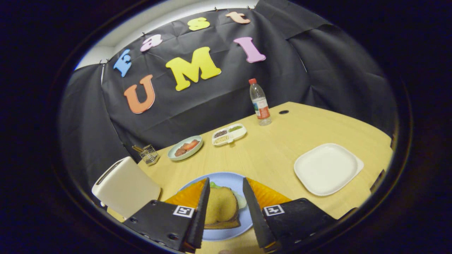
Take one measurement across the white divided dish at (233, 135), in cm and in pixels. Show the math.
Physical span ≈ 17.2 cm
Edges: (211, 141), (245, 128)
Span in pixels = √((245 − 211)² + (141 − 128)²) = 36 px
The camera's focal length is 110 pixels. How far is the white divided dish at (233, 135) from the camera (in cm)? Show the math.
Depth = focal length × physical span / span in pixels = 110 × 17.2 / 36 = 52.6 cm
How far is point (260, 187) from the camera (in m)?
0.11
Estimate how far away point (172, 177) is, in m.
0.35
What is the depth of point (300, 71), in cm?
68.8
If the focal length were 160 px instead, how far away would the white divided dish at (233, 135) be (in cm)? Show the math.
Depth = focal length × physical span / span in pixels = 160 × 17.2 / 36 = 76.4 cm
